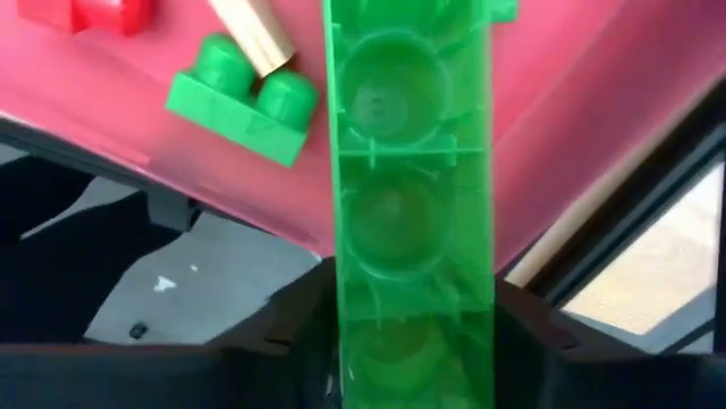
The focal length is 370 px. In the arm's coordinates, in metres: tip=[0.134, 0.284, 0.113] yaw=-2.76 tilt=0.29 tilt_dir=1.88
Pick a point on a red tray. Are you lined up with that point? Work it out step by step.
Red tray: pixel (635, 102)
Spot straight below the gripper: (399, 268)
Offset right in the image ≈ 0.109 m
Offset up in the image ≈ 0.020 m
Image right, in the arm's axes = (cos(yaw), sin(yaw)) = (cos(-2.76), sin(-2.76)) = (-0.928, -0.372)
Image up, in the arm's axes = (-sin(yaw), cos(yaw)) = (0.372, -0.928)
Move = offset right × image right + offset up × image up = 0.109 × (-0.928, -0.372) + 0.020 × (0.372, -0.928) = (-0.094, -0.059) m
Goal = tip + move = (0.134, 0.284) + (-0.094, -0.059) = (0.040, 0.225) m
Distance to move = √((-0.094)² + (-0.059)²) = 0.111 m
Lined up (within 0.02 m)? 0.111 ≥ 0.02, so no
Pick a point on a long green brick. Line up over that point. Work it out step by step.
Long green brick: pixel (410, 170)
Spot straight below the gripper: (399, 268)
Offset right in the image ≈ 0.000 m
Offset up in the image ≈ 0.033 m
Image right, in the arm's axes = (cos(yaw), sin(yaw)) = (cos(-2.76), sin(-2.76)) = (-0.928, -0.372)
Image up, in the arm's axes = (-sin(yaw), cos(yaw)) = (0.372, -0.928)
Move = offset right × image right + offset up × image up = 0.000 × (-0.928, -0.372) + 0.033 × (0.372, -0.928) = (0.012, -0.031) m
Goal = tip + move = (0.134, 0.284) + (0.012, -0.031) = (0.146, 0.253) m
Distance to move = √(0.012² + (-0.031)²) = 0.033 m
Already lined up (within 0.02 m)? 0.033 ≥ 0.02, so no
